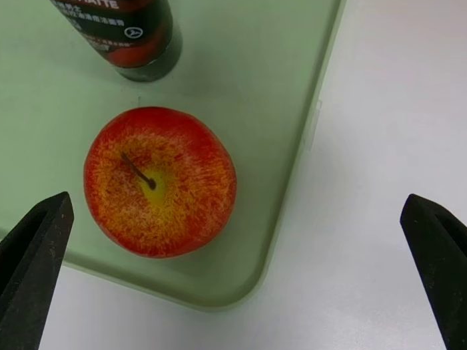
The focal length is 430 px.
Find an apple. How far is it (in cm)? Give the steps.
Position in the image: (160, 172)
Opposite edges: (84, 182), (236, 182)
Span in the image = 236 - 84 = 152 px
Actual span ≈ 7.5 cm
Distance = focal length · actual span / span in the image = 430 · 7.5 / 152 = 21.2 cm
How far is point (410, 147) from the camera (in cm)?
24.8
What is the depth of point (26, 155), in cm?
29.3
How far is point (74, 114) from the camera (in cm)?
28.7
